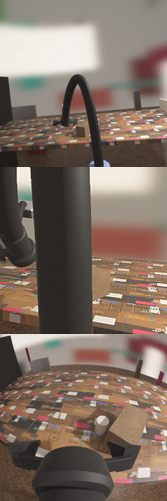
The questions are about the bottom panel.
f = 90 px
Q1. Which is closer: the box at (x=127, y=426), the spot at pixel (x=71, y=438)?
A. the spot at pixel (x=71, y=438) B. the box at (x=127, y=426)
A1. B. the box at (x=127, y=426)

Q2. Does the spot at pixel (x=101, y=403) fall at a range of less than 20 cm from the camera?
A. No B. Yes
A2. A. No

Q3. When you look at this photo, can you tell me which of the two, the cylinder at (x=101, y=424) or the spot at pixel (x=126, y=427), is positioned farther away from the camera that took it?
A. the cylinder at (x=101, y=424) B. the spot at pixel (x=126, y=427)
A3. A. the cylinder at (x=101, y=424)

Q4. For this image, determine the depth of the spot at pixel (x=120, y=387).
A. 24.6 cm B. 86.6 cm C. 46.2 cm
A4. C. 46.2 cm

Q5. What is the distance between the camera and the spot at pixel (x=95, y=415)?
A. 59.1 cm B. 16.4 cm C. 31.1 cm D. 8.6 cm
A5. C. 31.1 cm

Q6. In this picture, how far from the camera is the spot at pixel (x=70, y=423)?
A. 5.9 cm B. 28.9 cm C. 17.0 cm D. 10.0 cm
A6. B. 28.9 cm

